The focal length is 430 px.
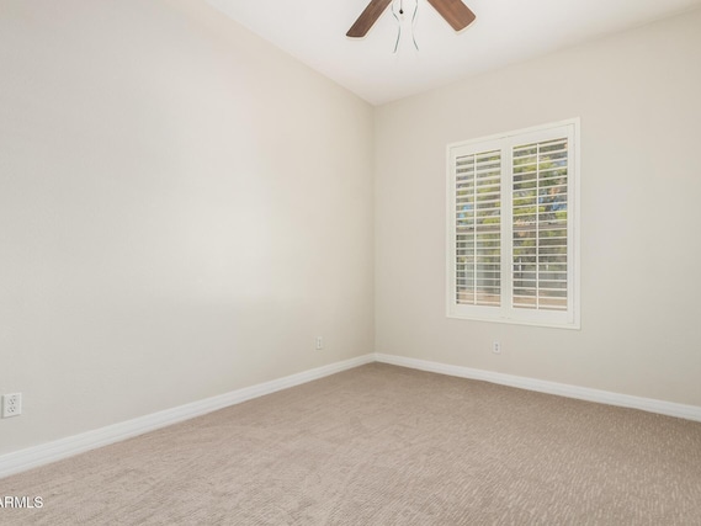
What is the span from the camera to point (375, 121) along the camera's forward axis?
4.78 metres

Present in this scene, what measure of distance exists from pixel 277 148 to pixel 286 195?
0.40m

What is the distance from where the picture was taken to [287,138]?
147 inches

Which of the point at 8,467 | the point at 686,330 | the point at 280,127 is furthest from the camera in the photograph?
the point at 280,127

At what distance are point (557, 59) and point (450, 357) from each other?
9.09 ft

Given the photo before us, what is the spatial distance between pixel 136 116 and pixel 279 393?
2.30 meters

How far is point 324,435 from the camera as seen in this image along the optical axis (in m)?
2.72

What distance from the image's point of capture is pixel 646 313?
10.4 feet

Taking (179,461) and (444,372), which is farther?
(444,372)

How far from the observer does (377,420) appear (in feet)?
9.77

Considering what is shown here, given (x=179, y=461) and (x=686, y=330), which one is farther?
(x=686, y=330)

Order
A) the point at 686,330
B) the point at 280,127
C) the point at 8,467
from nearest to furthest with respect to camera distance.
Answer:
the point at 8,467 < the point at 686,330 < the point at 280,127

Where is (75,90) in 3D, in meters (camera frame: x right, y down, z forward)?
(-1.56, -0.98, 2.46)

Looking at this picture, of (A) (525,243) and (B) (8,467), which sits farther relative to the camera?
(A) (525,243)

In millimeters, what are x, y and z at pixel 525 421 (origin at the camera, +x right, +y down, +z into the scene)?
(1192, 1083, 2949)

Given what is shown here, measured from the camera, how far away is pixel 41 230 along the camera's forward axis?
2.33 metres

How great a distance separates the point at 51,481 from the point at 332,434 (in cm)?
149

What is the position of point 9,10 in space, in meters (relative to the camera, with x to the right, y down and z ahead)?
(-1.76, -1.30, 2.22)

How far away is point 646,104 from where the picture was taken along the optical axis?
318 centimetres

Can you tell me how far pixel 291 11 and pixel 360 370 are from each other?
3.19 m

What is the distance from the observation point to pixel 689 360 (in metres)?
3.02

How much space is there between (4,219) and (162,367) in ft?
4.05

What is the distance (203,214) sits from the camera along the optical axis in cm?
310
